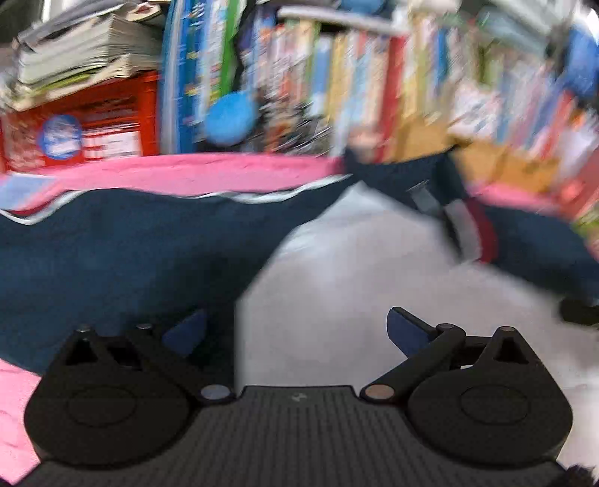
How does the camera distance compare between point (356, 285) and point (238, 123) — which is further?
point (238, 123)

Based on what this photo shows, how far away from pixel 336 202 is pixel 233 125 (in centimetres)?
18.0

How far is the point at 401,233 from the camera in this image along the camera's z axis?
24.1 centimetres

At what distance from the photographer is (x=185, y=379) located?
0.06 metres

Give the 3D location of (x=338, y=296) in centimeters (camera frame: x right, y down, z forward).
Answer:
(2.6, 3.5, 17.7)

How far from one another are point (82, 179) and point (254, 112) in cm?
26.3

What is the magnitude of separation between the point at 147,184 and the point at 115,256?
0.16 meters

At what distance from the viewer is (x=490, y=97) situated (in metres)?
0.37

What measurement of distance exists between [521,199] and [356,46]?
0.44 m

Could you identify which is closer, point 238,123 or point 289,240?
point 289,240

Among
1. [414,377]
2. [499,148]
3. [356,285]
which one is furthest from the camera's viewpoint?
[499,148]

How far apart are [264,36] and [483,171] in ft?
1.50

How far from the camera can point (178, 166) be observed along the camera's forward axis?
33.8 centimetres

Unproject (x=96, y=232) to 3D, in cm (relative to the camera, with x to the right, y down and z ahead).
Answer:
(-15.8, -0.7, 17.8)

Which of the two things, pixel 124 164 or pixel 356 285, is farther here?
pixel 124 164

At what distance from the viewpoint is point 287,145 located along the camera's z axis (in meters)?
0.41

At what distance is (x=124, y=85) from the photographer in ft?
0.91

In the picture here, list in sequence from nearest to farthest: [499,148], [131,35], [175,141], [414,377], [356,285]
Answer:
[414,377] → [356,285] → [131,35] → [175,141] → [499,148]

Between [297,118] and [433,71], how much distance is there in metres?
0.28

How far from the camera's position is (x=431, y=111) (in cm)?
44.2

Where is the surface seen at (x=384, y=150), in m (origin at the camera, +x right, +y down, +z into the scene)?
(0.139, -0.149, 0.421)

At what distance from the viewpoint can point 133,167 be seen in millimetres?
325

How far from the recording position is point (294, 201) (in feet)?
0.86
